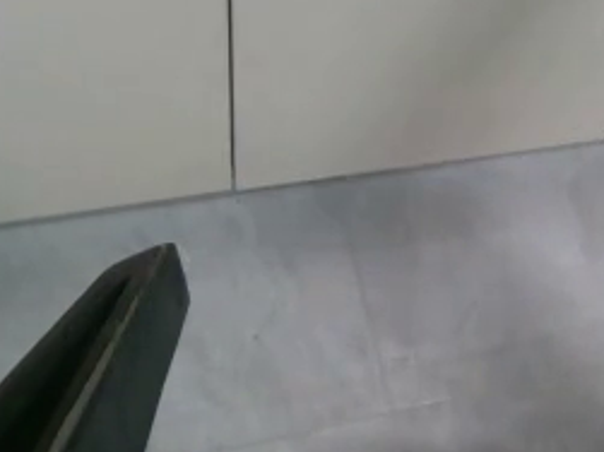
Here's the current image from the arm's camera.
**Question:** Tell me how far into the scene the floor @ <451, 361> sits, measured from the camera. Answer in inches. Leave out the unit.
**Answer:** 31.3

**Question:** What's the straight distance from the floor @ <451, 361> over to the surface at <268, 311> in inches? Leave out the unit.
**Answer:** 7.7

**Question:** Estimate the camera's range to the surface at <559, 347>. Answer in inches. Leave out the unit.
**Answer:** 31.9

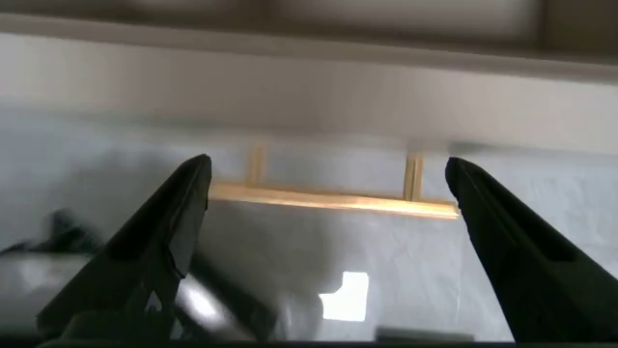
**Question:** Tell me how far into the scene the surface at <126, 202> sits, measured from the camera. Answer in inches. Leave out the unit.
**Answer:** 10.6

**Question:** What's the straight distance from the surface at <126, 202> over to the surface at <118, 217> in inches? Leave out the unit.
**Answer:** 0.7

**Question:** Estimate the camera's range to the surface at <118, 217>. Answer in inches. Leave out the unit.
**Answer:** 10.8

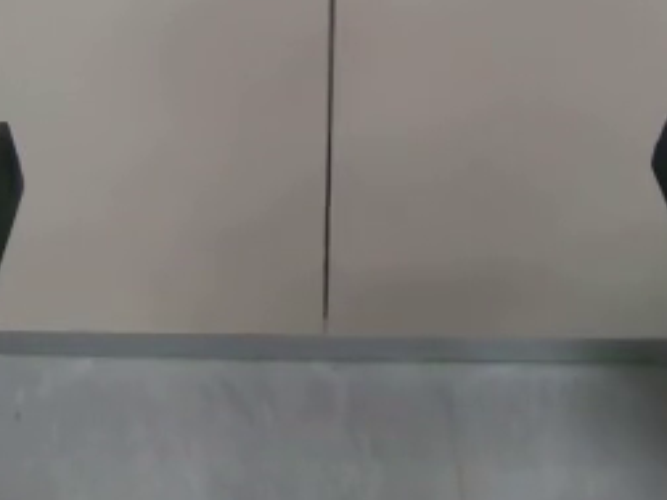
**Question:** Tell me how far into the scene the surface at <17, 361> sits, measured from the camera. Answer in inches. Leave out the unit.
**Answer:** 32.5

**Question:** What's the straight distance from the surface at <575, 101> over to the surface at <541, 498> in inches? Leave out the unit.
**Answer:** 14.7

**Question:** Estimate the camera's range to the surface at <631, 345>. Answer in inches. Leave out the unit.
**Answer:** 32.9

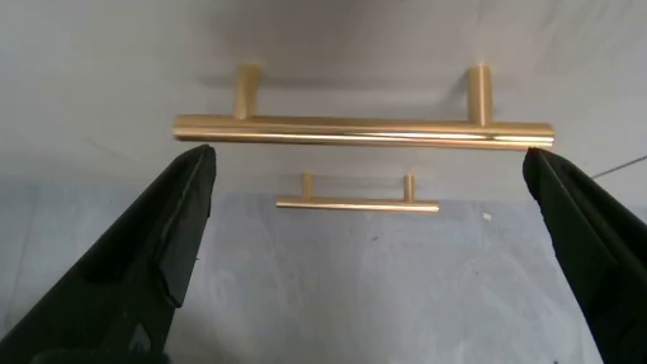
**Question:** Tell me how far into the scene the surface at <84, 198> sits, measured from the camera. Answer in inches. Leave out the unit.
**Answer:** 23.7

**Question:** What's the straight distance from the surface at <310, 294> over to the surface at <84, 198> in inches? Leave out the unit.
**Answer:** 13.8

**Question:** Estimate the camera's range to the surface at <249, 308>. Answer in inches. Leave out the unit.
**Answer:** 21.8

